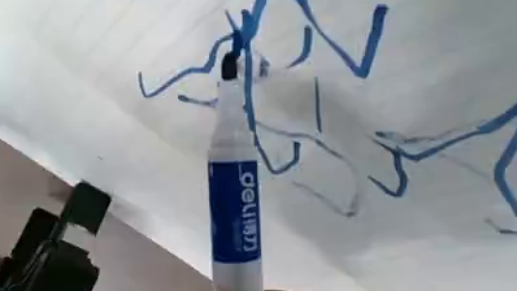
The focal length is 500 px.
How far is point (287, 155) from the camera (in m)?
0.171
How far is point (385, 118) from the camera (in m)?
0.139
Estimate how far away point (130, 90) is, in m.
0.175
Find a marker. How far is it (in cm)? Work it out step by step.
Position in the image: (233, 155)
Endpoints: (212, 271), (260, 269)
Apparent size = sqrt((260 - 212)^2 + (271 - 269)^2) = 48 px
Actual size ≈ 1.3 cm
Distance from the camera = focal length * actual size / apparent size = 500 * 1.3 / 48 = 13.5 cm
